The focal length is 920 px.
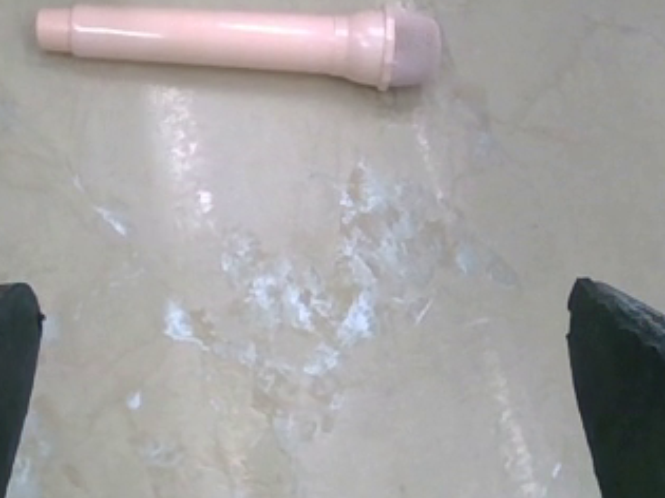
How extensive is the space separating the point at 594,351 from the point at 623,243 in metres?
0.45

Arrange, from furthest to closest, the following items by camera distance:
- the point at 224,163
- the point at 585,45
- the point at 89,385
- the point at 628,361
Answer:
the point at 585,45 → the point at 224,163 → the point at 89,385 → the point at 628,361

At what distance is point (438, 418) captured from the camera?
52.2 centimetres

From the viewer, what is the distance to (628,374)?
0.403 ft

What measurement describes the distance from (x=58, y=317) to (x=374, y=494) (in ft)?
0.65

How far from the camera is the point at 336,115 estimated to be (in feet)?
1.82

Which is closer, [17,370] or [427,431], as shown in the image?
[17,370]

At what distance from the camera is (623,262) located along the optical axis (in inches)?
22.01

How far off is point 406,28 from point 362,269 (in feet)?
0.46

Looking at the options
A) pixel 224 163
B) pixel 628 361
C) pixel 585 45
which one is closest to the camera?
pixel 628 361

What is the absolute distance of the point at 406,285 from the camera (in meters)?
0.54

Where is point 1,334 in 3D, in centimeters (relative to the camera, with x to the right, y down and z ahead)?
(-4.7, 1.2, 12.9)

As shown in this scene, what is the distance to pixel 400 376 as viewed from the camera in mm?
524

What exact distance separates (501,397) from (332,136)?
181mm

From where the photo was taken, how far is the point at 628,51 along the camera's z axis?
0.59 m

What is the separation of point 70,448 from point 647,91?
0.41 m

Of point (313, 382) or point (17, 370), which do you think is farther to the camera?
point (313, 382)

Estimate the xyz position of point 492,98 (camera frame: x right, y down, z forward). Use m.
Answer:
(0.100, -0.095, 0.572)

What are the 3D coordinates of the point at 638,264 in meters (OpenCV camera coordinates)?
(0.185, 0.009, 0.561)

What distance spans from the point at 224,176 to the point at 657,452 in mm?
440

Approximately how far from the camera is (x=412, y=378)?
0.53 metres

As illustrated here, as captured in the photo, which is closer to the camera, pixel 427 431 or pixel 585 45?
pixel 427 431

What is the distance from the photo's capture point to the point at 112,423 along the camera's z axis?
49.6cm
